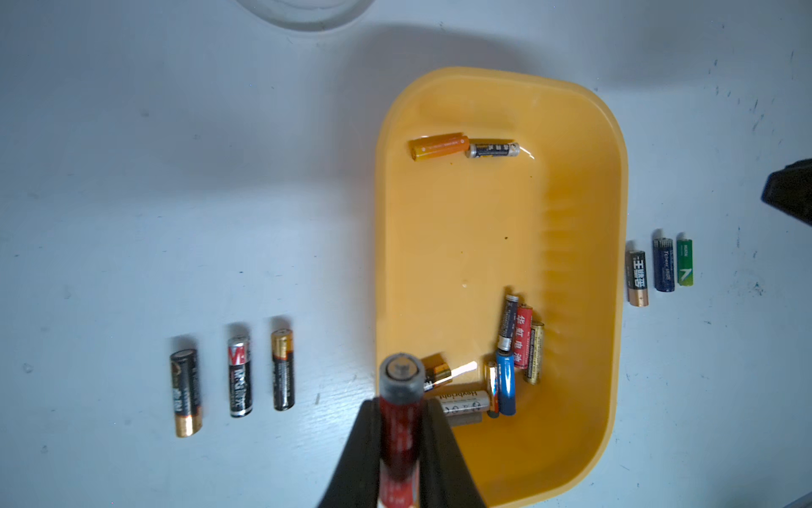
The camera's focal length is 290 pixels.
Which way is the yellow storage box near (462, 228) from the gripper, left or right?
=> Right, judging by the image.
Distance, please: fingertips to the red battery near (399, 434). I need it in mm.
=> Distance is 15 mm.
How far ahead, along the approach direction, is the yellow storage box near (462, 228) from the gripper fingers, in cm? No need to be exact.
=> The yellow storage box near (462, 228) is 15 cm ahead.
